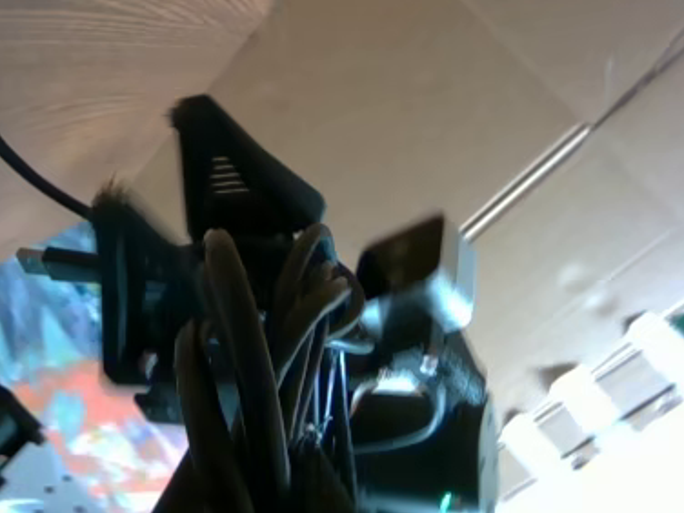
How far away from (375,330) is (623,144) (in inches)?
30.95

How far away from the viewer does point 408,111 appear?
0.887 m

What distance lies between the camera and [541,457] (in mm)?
1063

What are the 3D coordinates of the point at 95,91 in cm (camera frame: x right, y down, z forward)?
(-22.1, -14.8, 50.6)

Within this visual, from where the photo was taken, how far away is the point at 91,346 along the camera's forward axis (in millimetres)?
1069

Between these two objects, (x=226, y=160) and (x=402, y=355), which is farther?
(x=226, y=160)

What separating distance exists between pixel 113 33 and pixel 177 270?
34.4 centimetres

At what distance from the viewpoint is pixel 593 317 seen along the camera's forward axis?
3.192ft

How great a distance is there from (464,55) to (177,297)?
0.760 m

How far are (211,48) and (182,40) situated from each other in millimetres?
121

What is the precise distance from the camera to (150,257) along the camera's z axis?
0.187 m

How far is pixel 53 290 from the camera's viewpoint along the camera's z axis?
104.3 centimetres

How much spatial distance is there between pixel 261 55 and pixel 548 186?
0.465 meters

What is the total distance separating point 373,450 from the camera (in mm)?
273

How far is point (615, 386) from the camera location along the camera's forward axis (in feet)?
3.311

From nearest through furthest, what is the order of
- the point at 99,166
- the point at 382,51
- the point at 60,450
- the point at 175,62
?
the point at 175,62, the point at 99,166, the point at 382,51, the point at 60,450

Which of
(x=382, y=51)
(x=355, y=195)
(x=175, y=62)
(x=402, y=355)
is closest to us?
(x=402, y=355)

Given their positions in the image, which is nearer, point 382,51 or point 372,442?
point 372,442

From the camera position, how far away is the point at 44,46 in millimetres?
374

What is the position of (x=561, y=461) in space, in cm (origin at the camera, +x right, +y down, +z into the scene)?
(37.1, 35.1, 106.4)

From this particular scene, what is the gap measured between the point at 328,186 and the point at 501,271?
0.299 meters

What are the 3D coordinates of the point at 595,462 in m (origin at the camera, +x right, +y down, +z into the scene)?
(0.426, 0.351, 1.061)

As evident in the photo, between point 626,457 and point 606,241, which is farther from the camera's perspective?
point 626,457
